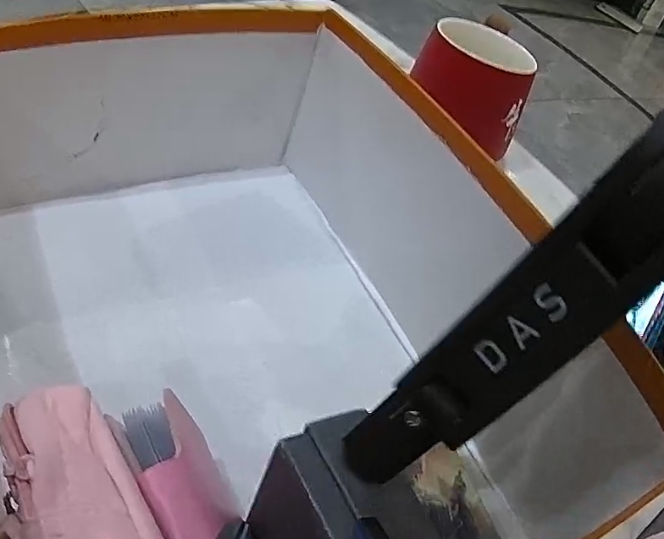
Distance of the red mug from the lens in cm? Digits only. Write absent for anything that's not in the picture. 40.2
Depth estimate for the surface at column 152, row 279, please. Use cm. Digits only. 30.7
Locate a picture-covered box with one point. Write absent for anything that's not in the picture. absent
